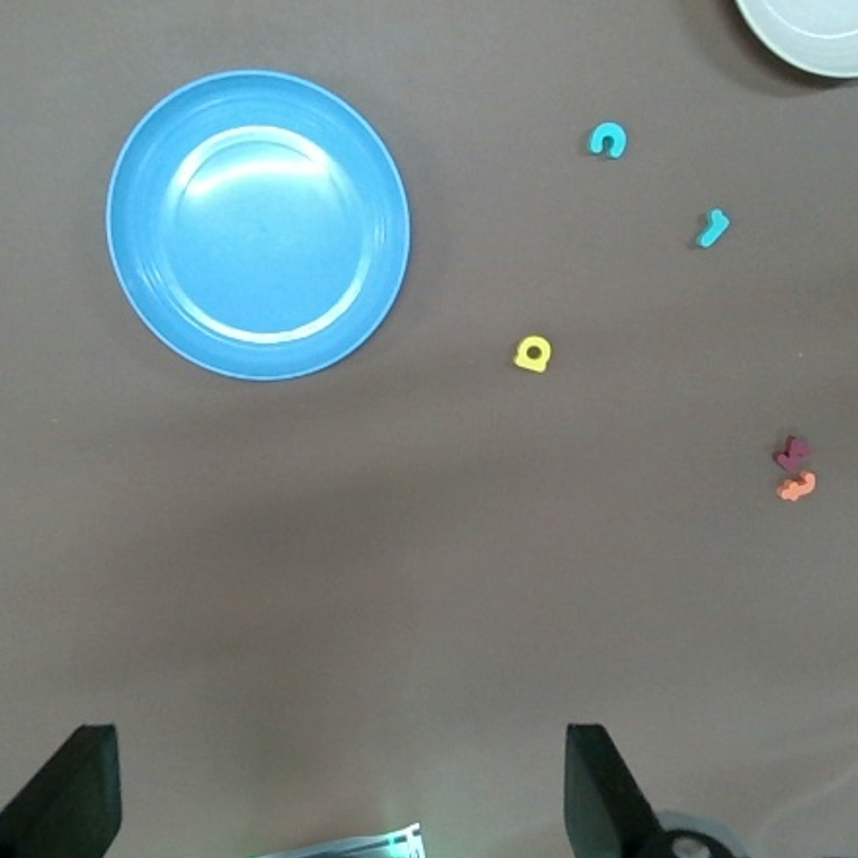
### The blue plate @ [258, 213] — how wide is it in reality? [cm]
The real width of the blue plate @ [258, 213] is roughly 19.7 cm.

